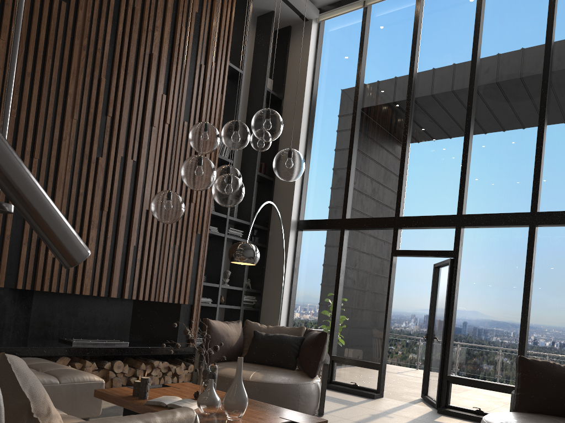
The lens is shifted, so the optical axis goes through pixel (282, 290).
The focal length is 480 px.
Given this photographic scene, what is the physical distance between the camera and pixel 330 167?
24.9 feet

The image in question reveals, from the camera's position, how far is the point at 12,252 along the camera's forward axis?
465cm

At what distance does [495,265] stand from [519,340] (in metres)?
0.97

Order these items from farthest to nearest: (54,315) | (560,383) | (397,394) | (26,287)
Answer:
(397,394) → (54,315) → (26,287) → (560,383)

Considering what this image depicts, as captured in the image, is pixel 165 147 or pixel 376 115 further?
pixel 376 115

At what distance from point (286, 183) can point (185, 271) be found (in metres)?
2.45

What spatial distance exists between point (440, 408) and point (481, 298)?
4.80 ft

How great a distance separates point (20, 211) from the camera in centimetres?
43

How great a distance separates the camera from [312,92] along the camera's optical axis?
7.81 metres

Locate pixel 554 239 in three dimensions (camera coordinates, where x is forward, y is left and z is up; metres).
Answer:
(5.58, -3.15, 0.58)

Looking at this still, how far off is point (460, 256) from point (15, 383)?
5.57 metres

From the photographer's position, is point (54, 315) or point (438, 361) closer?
point (54, 315)

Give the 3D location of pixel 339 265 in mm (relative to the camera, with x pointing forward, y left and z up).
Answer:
(7196, -843, 362)

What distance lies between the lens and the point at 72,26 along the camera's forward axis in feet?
16.2

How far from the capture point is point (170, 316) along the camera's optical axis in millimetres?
6324

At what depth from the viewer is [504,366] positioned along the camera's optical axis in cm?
578

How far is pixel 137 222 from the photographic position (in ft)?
18.7

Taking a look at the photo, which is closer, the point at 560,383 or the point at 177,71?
the point at 560,383

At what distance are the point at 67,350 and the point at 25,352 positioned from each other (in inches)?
16.4

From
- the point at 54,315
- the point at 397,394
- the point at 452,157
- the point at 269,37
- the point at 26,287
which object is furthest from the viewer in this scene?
the point at 269,37

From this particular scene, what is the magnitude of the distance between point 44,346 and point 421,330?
70.7 ft

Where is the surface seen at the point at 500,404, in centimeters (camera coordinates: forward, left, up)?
(575, -259, -137)

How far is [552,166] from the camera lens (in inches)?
223
